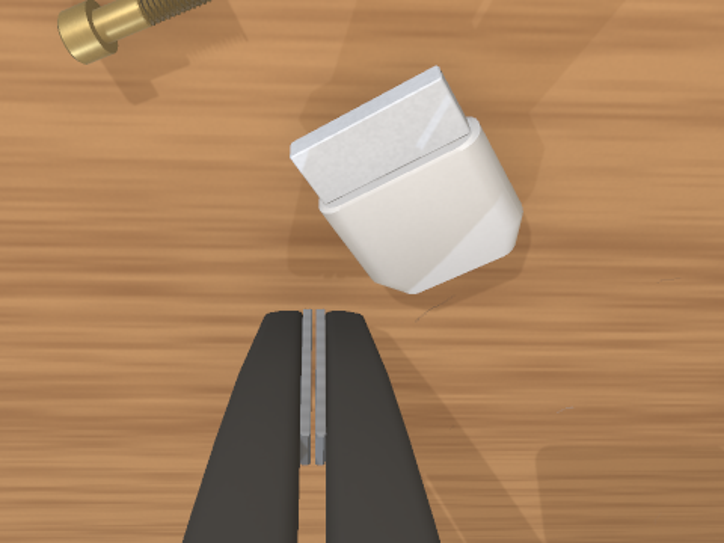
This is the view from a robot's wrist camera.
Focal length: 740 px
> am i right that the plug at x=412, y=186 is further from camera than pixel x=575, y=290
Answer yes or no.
no
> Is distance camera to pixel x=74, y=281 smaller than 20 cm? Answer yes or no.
yes
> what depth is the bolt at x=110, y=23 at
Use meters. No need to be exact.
0.10 m
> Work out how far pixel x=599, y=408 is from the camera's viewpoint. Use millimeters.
172 mm
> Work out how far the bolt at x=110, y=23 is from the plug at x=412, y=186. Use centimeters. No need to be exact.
5 cm
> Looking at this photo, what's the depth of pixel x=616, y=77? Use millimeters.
117 mm
